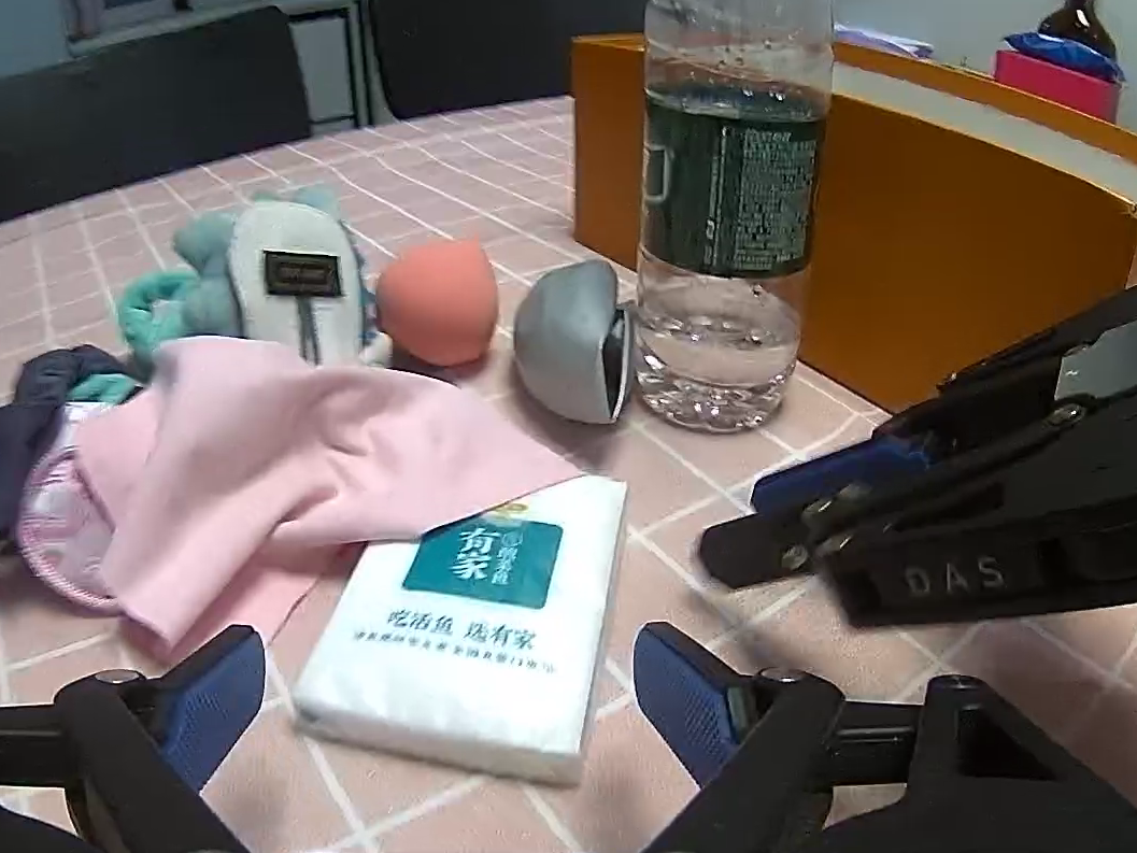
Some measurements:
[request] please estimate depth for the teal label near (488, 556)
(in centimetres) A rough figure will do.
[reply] I'd say 21 centimetres.
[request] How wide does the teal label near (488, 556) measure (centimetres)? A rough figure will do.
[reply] Something like 4 centimetres.
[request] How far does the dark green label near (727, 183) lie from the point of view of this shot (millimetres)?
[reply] It's 228 millimetres away.
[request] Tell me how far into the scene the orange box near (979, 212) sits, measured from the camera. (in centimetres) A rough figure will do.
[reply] About 22 centimetres from the camera.
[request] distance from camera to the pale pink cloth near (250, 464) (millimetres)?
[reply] The depth is 236 millimetres.
